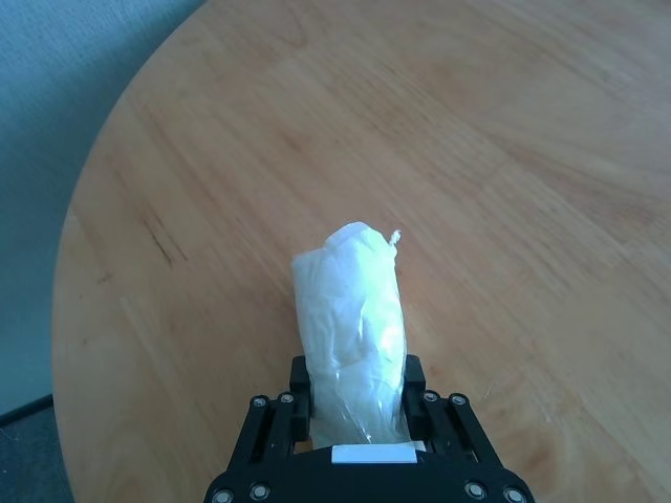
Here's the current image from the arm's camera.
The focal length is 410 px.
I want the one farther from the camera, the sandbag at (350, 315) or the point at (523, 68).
The point at (523, 68)
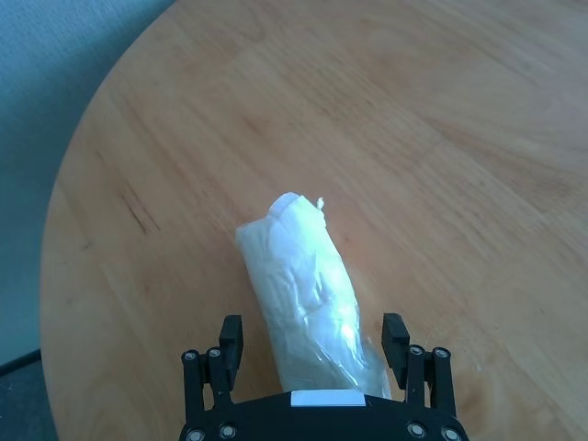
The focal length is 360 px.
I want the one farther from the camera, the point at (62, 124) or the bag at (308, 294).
The point at (62, 124)
